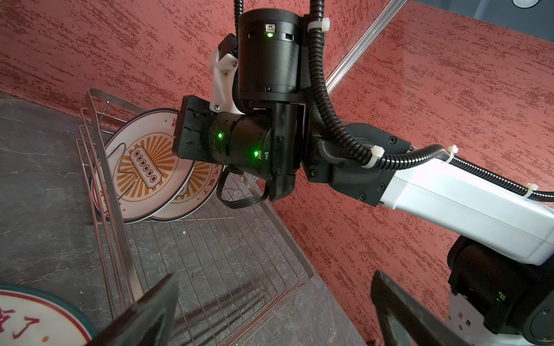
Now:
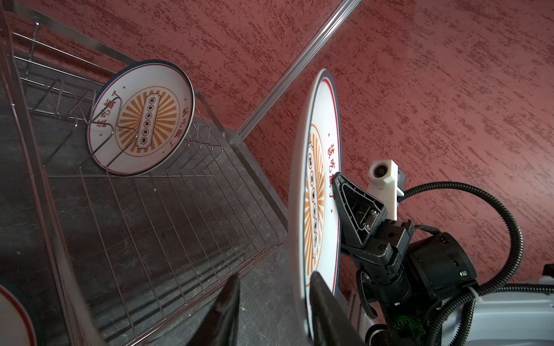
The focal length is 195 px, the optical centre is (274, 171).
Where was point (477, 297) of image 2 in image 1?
moved
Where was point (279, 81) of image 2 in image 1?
hidden
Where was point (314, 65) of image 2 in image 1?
hidden
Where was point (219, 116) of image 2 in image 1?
hidden
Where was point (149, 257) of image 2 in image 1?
[181, 298]
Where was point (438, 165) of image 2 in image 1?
hidden
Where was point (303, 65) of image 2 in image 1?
hidden
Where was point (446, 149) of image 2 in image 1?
hidden
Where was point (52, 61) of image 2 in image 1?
[105, 125]
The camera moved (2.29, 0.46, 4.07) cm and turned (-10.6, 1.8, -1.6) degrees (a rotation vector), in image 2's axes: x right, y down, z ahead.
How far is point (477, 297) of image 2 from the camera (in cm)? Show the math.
Match in image 1: it moved, so can't triangulate
Depth: about 23.7 cm
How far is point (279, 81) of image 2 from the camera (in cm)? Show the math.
Match in image 1: hidden, so can't triangulate
Depth: about 80.7 cm
